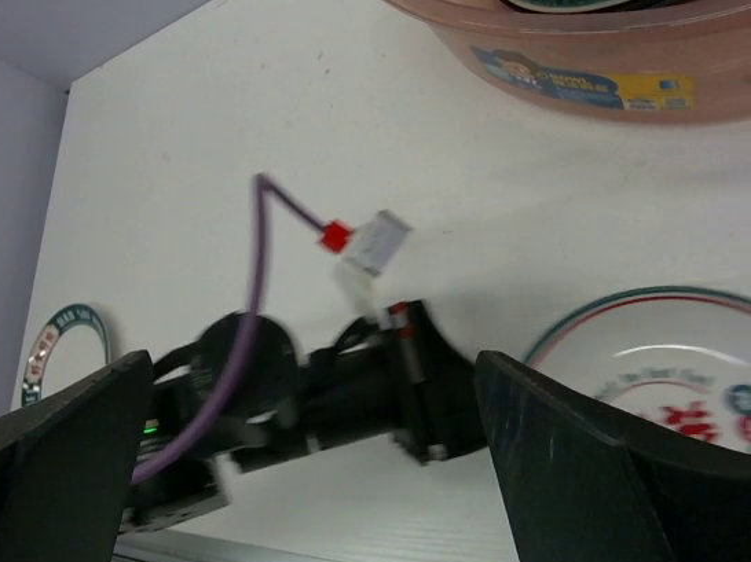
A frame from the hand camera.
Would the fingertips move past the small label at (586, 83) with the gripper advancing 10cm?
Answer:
No
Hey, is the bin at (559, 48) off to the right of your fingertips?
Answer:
Yes
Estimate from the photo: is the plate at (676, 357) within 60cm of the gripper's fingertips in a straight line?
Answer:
Yes
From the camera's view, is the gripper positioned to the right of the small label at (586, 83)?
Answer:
No
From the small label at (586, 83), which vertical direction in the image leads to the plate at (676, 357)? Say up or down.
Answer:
Down
